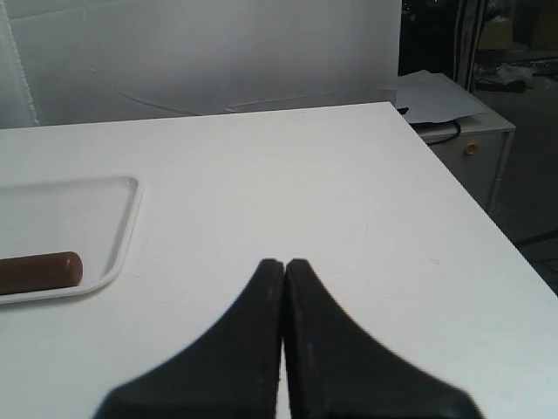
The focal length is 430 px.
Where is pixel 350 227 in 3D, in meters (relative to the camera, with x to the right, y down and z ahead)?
(0.073, 0.035, 0.437)

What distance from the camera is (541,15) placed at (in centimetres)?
265.1

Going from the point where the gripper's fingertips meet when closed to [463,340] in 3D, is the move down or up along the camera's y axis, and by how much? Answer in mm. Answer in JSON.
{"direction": "down", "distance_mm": 74}

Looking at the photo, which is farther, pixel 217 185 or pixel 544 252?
pixel 544 252

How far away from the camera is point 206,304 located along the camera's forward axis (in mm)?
355

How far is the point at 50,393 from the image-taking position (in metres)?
0.293

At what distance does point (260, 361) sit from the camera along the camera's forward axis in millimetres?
66

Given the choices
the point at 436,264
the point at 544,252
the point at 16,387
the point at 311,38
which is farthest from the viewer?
the point at 544,252

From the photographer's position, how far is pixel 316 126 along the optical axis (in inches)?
25.47

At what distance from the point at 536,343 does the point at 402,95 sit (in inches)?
31.22

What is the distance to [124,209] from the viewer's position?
0.470 metres

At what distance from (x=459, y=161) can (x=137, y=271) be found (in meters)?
0.778

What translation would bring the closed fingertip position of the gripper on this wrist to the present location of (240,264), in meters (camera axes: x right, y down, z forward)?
(-0.036, 0.032, 0.275)

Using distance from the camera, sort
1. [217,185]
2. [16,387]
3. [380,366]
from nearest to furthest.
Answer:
[380,366] < [16,387] < [217,185]

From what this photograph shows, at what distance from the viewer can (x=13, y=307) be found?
14.16 inches

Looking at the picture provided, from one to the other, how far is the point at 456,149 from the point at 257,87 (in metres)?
0.461

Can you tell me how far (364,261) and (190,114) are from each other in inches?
19.74

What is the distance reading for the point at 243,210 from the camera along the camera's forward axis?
1.526ft

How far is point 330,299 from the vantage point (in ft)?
0.305

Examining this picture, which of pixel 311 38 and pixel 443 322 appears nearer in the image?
pixel 443 322

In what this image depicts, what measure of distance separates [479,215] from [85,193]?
0.436m

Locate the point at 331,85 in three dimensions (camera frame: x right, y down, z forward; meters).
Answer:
(0.096, -0.191, 0.770)

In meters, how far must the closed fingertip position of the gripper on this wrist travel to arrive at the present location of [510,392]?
0.243

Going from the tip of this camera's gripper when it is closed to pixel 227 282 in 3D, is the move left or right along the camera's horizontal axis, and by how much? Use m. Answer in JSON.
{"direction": "left", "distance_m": 0.046}

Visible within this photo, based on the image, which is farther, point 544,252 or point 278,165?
point 544,252

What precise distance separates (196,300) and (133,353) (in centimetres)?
6.3

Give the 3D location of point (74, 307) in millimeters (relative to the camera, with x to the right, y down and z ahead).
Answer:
(-168, 95, 358)
